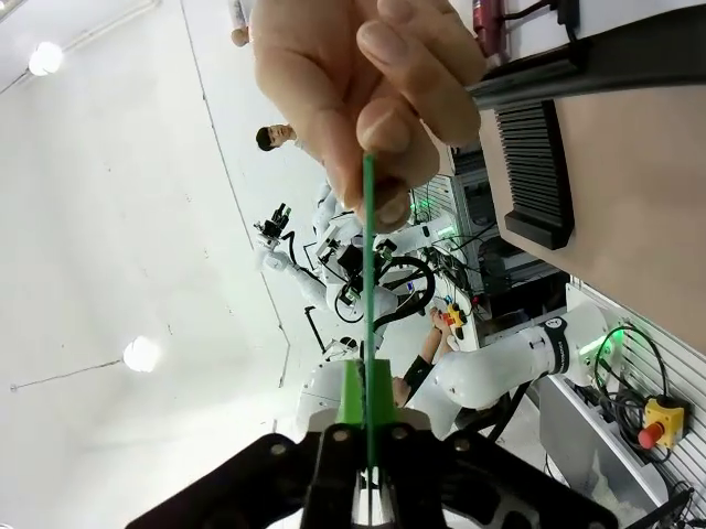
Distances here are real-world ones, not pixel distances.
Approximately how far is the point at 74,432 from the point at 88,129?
4.082 meters

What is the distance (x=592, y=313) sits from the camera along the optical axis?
0.772m

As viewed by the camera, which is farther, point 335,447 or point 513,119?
point 513,119

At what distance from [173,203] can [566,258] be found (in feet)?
16.011

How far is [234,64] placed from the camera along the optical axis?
4145 mm

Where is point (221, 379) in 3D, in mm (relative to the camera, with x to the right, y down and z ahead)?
(-1811, 1441, 5029)

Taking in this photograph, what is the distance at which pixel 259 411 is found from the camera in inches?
166.89

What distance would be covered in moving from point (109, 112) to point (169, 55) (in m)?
1.078

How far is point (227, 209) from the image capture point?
4.713 m

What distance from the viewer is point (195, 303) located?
5.088 metres

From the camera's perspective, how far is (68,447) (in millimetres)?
3924

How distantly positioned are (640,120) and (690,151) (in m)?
0.081

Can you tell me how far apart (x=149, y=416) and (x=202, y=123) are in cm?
376.6

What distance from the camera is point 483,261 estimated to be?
7.600 feet

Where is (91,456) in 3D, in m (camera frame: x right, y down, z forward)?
(-3.279, 2.282, 3.776)

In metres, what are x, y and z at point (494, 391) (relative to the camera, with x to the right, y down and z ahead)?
(0.279, 0.238, 0.739)

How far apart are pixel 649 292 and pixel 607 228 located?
113 millimetres

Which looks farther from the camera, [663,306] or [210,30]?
[210,30]

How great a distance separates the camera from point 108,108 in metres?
4.122

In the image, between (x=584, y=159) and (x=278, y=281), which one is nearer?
(x=584, y=159)

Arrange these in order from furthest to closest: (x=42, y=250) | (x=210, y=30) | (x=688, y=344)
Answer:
(x=42, y=250), (x=210, y=30), (x=688, y=344)

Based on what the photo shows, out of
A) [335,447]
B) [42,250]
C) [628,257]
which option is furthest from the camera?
[42,250]

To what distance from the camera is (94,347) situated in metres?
5.043
